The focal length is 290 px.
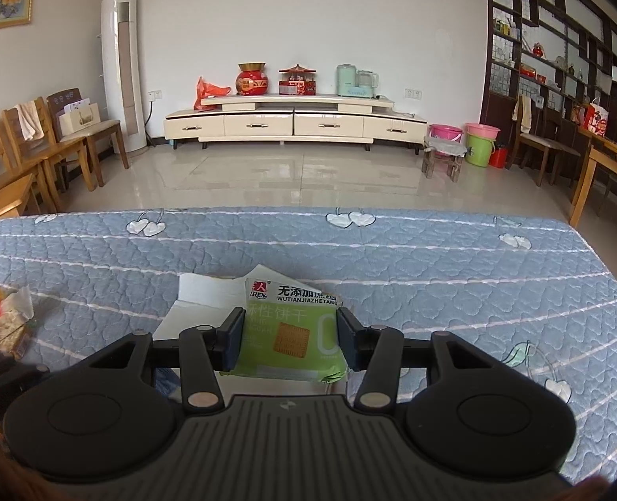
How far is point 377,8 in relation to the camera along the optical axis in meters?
1.777

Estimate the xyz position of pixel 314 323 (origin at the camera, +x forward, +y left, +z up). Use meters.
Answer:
(0.123, -0.003, -0.031)

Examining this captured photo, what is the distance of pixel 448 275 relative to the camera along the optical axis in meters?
0.291

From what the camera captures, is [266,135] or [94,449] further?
[266,135]

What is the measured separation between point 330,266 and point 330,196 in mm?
1390

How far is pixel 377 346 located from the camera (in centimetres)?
8.5

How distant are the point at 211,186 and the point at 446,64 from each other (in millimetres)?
2231

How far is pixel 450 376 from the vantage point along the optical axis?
63mm

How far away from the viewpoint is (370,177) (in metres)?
1.899

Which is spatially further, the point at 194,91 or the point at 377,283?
the point at 194,91

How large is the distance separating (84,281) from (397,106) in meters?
2.617

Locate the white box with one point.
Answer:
[204,297]

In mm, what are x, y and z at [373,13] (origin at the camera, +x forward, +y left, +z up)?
(1811, -576, 1951)

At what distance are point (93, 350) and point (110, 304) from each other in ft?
0.190

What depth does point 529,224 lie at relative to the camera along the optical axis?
15.56 inches

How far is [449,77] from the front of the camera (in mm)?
2075

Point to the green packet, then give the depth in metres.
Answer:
(287, 333), 0.120 metres

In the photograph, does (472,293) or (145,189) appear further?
(145,189)

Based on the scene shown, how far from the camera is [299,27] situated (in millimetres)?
1919
